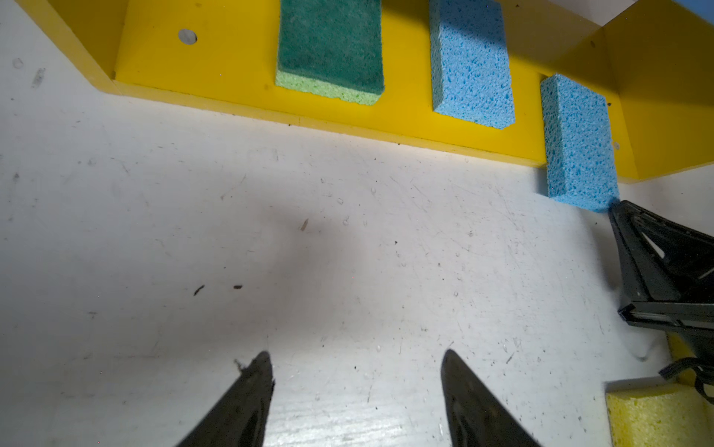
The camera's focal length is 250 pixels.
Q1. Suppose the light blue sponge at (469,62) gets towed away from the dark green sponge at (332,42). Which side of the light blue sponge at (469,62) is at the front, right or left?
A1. right

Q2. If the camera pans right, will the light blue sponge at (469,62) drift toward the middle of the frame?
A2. yes

